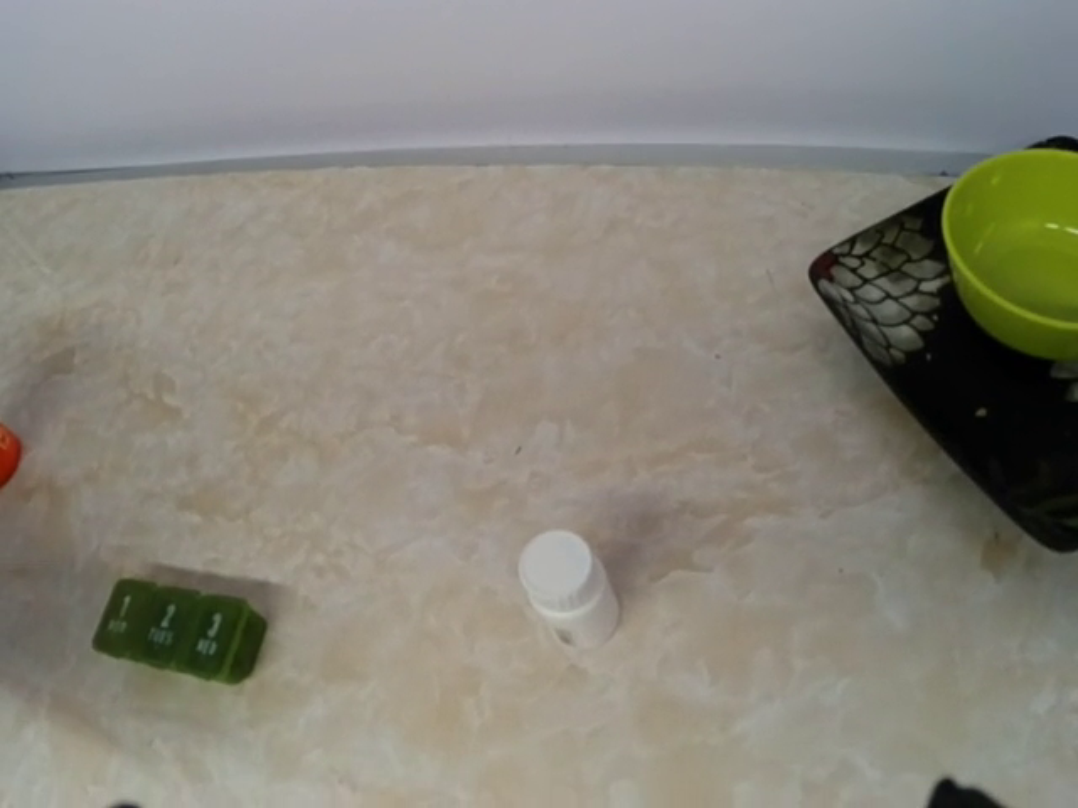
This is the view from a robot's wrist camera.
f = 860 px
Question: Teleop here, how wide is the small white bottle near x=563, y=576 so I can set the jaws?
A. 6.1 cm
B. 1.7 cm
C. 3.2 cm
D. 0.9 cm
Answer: C

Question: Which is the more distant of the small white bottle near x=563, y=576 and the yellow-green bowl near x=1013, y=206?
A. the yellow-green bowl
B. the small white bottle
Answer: A

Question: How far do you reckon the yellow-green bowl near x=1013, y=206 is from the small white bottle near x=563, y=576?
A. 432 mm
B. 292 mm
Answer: B

